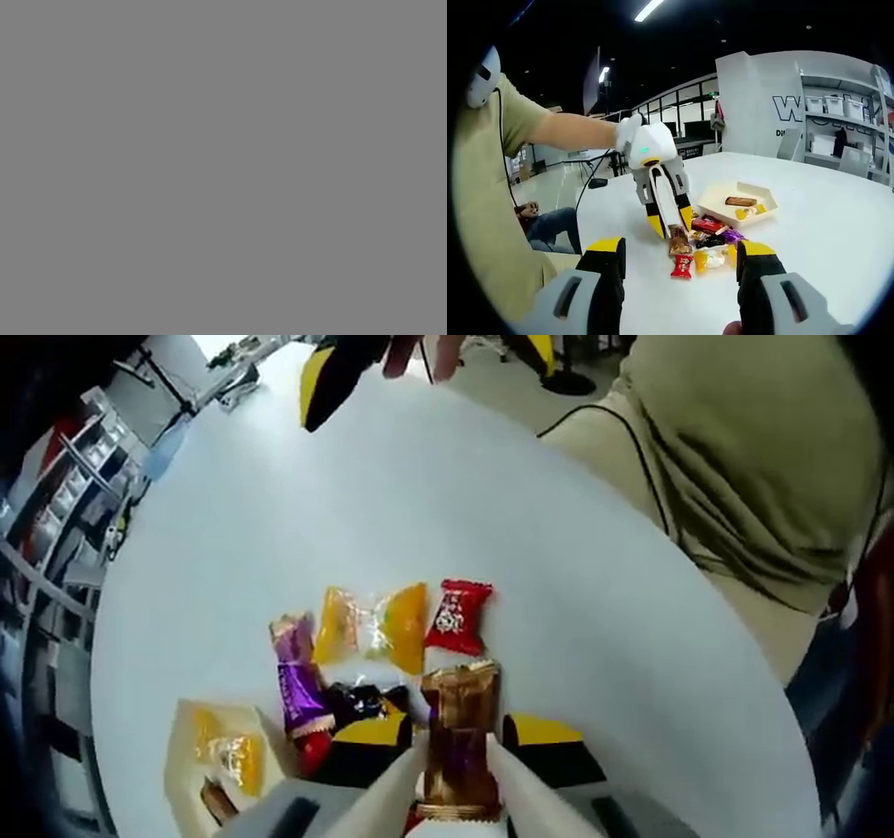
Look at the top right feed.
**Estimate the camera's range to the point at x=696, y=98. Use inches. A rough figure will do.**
140

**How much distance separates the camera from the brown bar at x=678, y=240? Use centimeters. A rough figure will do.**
24

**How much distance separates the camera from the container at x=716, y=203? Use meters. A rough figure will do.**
0.39

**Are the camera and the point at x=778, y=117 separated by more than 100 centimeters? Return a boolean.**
True

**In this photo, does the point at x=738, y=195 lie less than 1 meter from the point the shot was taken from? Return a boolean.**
True

